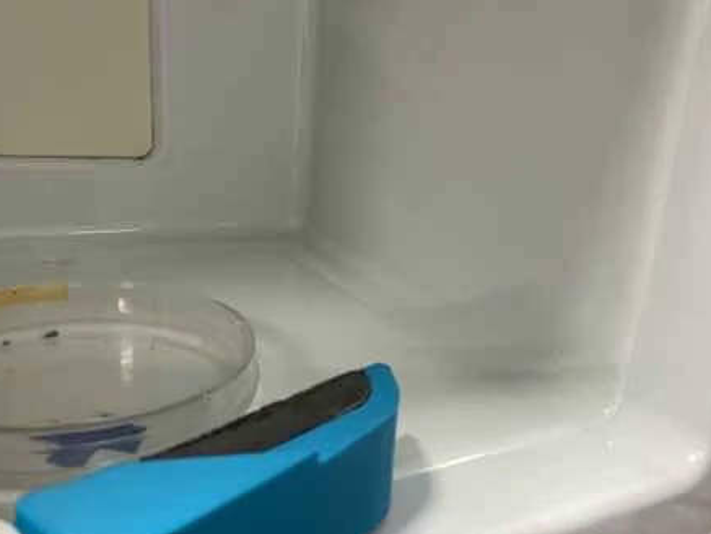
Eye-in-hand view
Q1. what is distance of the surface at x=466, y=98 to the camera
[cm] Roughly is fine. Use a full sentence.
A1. In camera coordinates, the surface at x=466, y=98 has a depth of 27 centimeters.

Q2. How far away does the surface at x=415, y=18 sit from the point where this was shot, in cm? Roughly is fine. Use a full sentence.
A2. Seen from the camera, the surface at x=415, y=18 lies at a depth of 29 centimeters.

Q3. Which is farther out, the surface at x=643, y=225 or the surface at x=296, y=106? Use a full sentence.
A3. Checking the surface at x=643, y=225 against the surface at x=296, y=106, the farther from the camera turns out to be the surface at x=296, y=106.

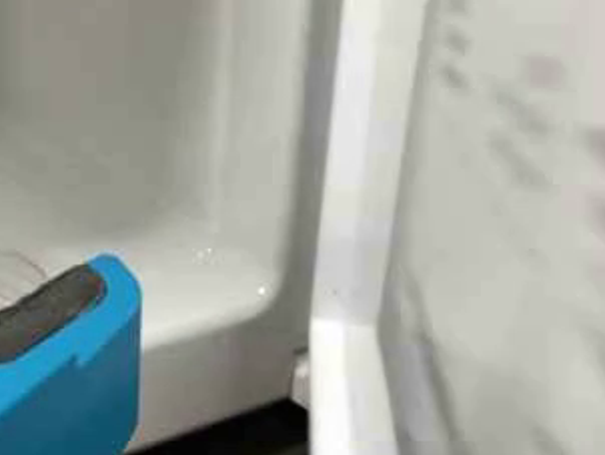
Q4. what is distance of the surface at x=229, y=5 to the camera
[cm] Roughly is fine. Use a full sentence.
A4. In camera coordinates, the surface at x=229, y=5 has a depth of 24 centimeters.

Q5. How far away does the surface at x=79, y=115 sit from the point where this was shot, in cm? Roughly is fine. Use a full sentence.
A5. Seen from the camera, the surface at x=79, y=115 lies at a depth of 32 centimeters.

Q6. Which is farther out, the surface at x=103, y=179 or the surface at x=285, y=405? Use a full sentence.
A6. Checking the surface at x=103, y=179 against the surface at x=285, y=405, the farther from the camera turns out to be the surface at x=103, y=179.

